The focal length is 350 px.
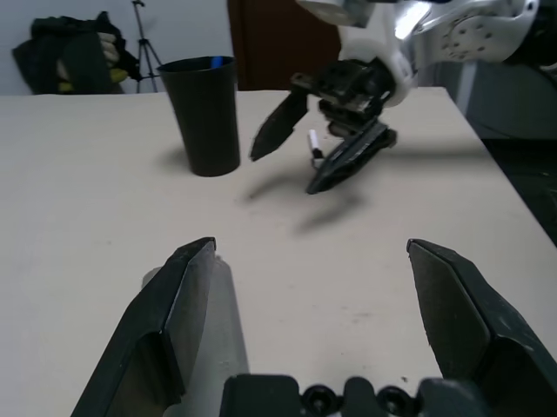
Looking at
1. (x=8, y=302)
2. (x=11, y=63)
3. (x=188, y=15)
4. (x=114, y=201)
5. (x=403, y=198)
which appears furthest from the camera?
(x=188, y=15)

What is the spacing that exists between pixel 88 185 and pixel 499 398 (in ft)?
1.411

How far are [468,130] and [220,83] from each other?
0.325 m

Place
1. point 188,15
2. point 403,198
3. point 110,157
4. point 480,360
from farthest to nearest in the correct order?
point 188,15 > point 110,157 > point 403,198 > point 480,360

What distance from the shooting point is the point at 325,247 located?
0.893ft

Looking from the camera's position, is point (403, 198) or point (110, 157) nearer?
point (403, 198)

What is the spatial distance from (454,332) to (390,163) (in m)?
0.320

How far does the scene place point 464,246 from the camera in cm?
25.8

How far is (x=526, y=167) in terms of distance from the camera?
178.1 centimetres

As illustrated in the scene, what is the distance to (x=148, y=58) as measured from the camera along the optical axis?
2.187 m

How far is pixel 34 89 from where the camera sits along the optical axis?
1.526 meters

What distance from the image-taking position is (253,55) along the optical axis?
1.809m

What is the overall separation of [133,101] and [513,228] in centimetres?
71.5

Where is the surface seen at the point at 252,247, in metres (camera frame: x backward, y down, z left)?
(-0.280, 0.031, 0.021)

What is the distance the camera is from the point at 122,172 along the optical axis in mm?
422

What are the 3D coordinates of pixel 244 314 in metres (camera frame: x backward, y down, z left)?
(-0.222, 0.068, 0.022)

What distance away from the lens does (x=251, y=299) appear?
232 millimetres

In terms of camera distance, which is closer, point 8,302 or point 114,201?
point 8,302

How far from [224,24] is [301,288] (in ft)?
7.245

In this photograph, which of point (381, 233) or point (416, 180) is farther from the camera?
point (416, 180)

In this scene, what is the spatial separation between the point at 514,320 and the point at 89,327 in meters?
0.236

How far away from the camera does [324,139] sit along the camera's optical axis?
46.2 cm

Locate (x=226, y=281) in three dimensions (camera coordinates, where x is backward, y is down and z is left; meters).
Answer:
(-0.219, 0.046, 0.033)
